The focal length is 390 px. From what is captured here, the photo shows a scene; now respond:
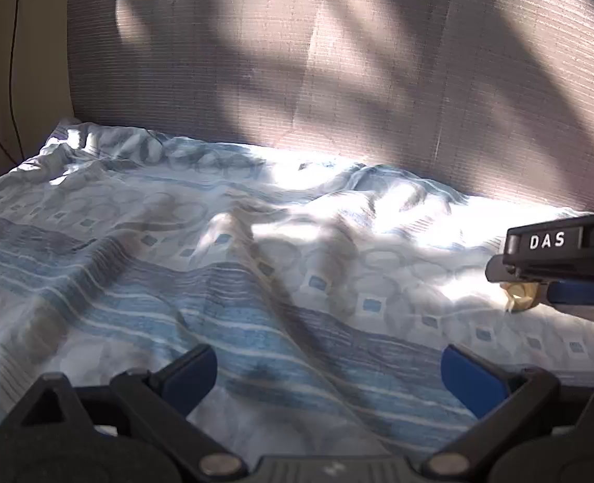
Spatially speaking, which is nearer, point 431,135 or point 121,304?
point 121,304

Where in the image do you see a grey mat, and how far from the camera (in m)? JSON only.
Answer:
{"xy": [377, 57], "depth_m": 0.328}

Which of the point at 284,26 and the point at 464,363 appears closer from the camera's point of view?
the point at 464,363

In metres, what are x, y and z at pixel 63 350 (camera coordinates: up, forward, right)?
(-0.053, 0.165, -0.119)

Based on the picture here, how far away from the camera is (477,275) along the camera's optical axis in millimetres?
251

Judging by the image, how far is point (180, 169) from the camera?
15.00 inches

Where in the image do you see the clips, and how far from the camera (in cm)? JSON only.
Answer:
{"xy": [523, 294], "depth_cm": 22.0}

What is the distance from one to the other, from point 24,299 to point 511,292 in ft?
1.004

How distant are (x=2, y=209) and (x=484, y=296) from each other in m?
0.408

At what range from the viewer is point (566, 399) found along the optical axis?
7.2cm

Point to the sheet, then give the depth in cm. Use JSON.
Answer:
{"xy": [169, 255], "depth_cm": 25.3}

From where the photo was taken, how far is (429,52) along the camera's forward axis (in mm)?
312

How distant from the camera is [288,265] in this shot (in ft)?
0.787

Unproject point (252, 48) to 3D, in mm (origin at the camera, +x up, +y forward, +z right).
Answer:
(189, 346, -47)

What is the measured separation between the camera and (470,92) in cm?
32.1

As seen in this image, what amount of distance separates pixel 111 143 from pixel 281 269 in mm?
289

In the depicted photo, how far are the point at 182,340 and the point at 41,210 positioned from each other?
0.221m

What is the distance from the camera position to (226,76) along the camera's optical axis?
366 mm

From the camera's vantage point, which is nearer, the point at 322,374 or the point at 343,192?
the point at 322,374

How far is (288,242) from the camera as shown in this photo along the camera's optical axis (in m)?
0.261
